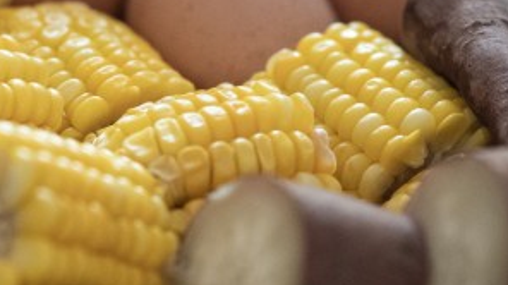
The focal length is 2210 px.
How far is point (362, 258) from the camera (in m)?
0.43
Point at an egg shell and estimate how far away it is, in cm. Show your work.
Pixel: (223, 4)
Edges: (127, 0), (332, 6)
Size in the image = √((332 − 127)² + (6 − 0)²) = 205 px
True size ≈ 5.0 cm
Distance from the camera = focal length × true size ÷ size in the image = 2210 × 5.0 ÷ 205 = 53.9 cm
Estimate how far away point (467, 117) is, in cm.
49.5
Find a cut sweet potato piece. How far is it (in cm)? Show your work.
Pixel: (294, 273)
Edges: (174, 270), (424, 273)
Size in the image = √((424 − 174)² + (273 − 270)²) = 250 px
True size ≈ 4.9 cm
Distance from the camera = focal length × true size ÷ size in the image = 2210 × 4.9 ÷ 250 = 43.3 cm
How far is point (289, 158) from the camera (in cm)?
47.7
